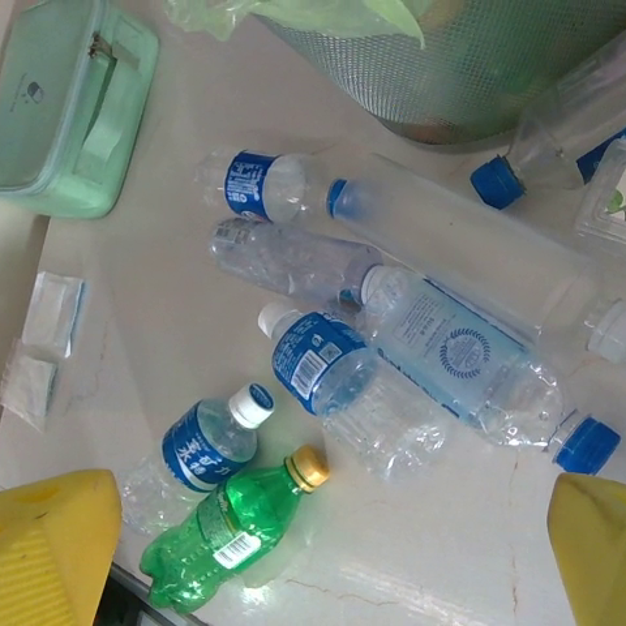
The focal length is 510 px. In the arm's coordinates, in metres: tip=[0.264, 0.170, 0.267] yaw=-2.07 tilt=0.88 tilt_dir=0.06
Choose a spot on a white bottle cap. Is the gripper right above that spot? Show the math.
White bottle cap: at (621, 329)
Spot straight below the gripper: (554, 461)
Gap right in the picture ≈ 0.039 m
Gap up in the picture ≈ 0.067 m
Picture right, in the arm's axes = (cos(yaw), sin(yaw)) = (cos(-2.07), sin(-2.07)) = (-0.479, -0.878)
Picture up, in the arm's axes = (-sin(yaw), cos(yaw)) = (0.878, -0.479)
Move = gap right × picture right + gap up × picture up = 0.039 × (-0.479, -0.878) + 0.067 × (0.878, -0.479) = (0.040, -0.066) m
Target = tip + move = (0.264, 0.170) + (0.040, -0.066) = (0.304, 0.104) m
Length of the move = √(0.040² + (-0.066)²) = 0.077 m
Lined up (within 0.02 m)? 0.077 ≥ 0.02, so no
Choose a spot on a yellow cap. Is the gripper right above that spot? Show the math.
Yellow cap: at (308, 470)
Spot straight below the gripper: (554, 461)
Gap right in the picture ≈ -0.167 m
Gap up in the picture ≈ -0.010 m
Picture right, in the arm's axes = (cos(yaw), sin(yaw)) = (cos(-2.07), sin(-2.07)) = (-0.479, -0.878)
Picture up, in the arm's axes = (-sin(yaw), cos(yaw)) = (0.878, -0.479)
Move = gap right × picture right + gap up × picture up = -0.167 × (-0.479, -0.878) + (-0.010) × (0.878, -0.479) = (0.071, 0.151) m
Target = tip + move = (0.264, 0.170) + (0.071, 0.151) = (0.335, 0.321) m
Length of the move = √(0.071² + 0.151²) = 0.167 m
Lined up (within 0.02 m)? 0.167 ≥ 0.02, so no
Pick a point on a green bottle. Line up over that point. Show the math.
Green bottle: at (244, 515)
Spot straight below the gripper: (554, 461)
Gap right in the picture ≈ -0.205 m
Gap up in the picture ≈ -0.042 m
Picture right, in the arm's axes = (cos(yaw), sin(yaw)) = (cos(-2.07), sin(-2.07)) = (-0.479, -0.878)
Picture up, in the arm's axes = (-sin(yaw), cos(yaw)) = (0.878, -0.479)
Move = gap right × picture right + gap up × picture up = -0.205 × (-0.479, -0.878) + (-0.042) × (0.878, -0.479) = (0.061, 0.200) m
Target = tip + move = (0.264, 0.170) + (0.061, 0.200) = (0.325, 0.370) m
Length of the move = √(0.061² + 0.200²) = 0.209 m
Lined up already (within 0.02 m)? 0.209 ≥ 0.02, so no
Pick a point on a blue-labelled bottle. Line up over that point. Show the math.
Blue-labelled bottle: at (213, 442)
Spot straight below the gripper: (554, 461)
Gap right in the picture ≈ -0.234 m
Gap up in the picture ≈ 0.008 m
Picture right, in the arm's axes = (cos(yaw), sin(yaw)) = (cos(-2.07), sin(-2.07)) = (-0.479, -0.878)
Picture up, in the arm's axes = (-sin(yaw), cos(yaw)) = (0.878, -0.479)
Move = gap right × picture right + gap up × picture up = -0.234 × (-0.479, -0.878) + 0.008 × (0.878, -0.479) = (0.119, 0.202) m
Target = tip + move = (0.264, 0.170) + (0.119, 0.202) = (0.383, 0.372) m
Length of the move = √(0.119² + 0.202²) = 0.234 m
Lined up already (within 0.02 m)? 0.234 ≥ 0.02, so no
